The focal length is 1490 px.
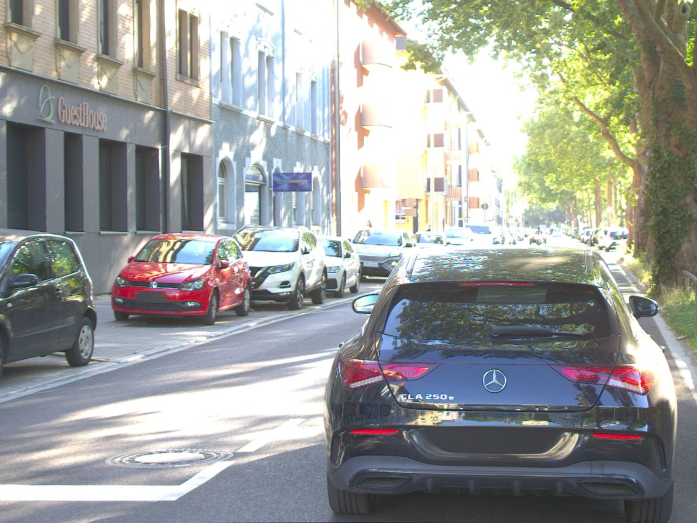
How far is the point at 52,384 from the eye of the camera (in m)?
15.3

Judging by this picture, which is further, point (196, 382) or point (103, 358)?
point (103, 358)

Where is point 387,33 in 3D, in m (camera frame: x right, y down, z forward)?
(1.86, -10.99, 72.49)

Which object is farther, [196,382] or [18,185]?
[18,185]

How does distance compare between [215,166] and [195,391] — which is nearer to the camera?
[195,391]

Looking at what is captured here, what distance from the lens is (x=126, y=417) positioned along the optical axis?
12446 mm

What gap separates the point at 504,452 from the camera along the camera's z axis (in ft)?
22.1

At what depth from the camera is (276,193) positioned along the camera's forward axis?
47622 mm

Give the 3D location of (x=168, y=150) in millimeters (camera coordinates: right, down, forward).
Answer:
(-4322, -2639, 35746)

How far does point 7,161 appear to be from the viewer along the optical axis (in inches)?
1025

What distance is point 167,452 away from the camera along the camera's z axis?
34.1ft

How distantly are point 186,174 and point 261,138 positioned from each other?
28.8 feet

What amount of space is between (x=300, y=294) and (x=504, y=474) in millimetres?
21712

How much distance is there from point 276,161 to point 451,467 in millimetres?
40665

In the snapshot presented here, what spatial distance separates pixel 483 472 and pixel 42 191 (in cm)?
2283

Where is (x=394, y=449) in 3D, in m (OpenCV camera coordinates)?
(0.21, 0.85, 6.80)

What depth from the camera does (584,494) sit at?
259 inches

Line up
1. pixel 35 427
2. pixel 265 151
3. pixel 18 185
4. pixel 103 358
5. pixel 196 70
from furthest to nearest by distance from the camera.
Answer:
1. pixel 265 151
2. pixel 196 70
3. pixel 18 185
4. pixel 103 358
5. pixel 35 427

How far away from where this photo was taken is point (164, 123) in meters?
35.0

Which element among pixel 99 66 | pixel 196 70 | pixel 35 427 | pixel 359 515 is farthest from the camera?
pixel 196 70

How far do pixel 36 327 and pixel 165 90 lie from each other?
67.4ft

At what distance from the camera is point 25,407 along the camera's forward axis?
13.5 meters

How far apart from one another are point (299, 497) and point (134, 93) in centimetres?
2552
